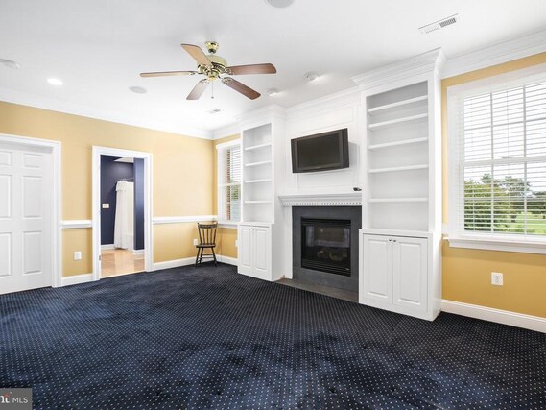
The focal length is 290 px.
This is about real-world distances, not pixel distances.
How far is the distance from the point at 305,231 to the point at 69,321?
3270 mm

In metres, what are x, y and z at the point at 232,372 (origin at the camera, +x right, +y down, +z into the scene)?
(-0.30, 1.23, 2.14)

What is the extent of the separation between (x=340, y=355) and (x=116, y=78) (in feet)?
13.0

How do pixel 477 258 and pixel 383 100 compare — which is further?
pixel 383 100

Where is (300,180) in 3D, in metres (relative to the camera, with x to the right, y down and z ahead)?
(0.45, -0.41, 4.74)

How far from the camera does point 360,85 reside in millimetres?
3703

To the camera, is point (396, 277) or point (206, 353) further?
point (396, 277)

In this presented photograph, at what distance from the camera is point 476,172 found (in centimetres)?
317

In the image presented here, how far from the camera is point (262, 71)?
270cm

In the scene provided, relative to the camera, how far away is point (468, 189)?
3.22 metres

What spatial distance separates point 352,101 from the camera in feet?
13.6

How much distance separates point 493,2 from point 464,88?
39.8 inches

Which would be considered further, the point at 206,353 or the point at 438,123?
the point at 438,123

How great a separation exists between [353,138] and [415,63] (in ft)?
3.88

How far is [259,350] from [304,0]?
287cm

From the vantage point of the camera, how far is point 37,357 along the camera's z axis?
2358 mm

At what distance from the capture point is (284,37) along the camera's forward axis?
9.18 feet

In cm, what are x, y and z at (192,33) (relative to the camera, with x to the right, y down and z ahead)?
(-75, -159, 270)

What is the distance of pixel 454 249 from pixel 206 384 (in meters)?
2.85

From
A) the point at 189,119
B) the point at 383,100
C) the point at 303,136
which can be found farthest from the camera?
the point at 189,119

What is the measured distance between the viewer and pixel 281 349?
2.49 m

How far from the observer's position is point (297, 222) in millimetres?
4817

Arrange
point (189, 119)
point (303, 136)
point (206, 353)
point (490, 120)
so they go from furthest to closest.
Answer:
point (189, 119)
point (303, 136)
point (490, 120)
point (206, 353)
